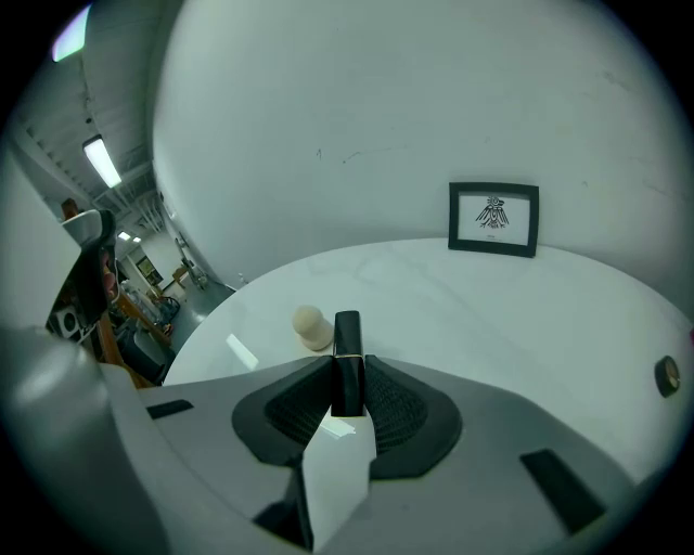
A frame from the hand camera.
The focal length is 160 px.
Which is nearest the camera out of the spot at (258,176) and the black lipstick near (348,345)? The black lipstick near (348,345) is nearer the lens.
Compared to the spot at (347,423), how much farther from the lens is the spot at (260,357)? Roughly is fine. The spot at (260,357) is 0.08 metres farther back.
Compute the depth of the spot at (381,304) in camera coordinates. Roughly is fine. 0.22 metres or so.
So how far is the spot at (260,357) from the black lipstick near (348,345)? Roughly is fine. ~0.17 metres
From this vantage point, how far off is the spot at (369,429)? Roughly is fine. The spot at (369,429) sits about 0.11 metres away.
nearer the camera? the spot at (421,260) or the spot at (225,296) Going with the spot at (421,260).
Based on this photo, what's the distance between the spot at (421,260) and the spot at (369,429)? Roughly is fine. 0.24 metres
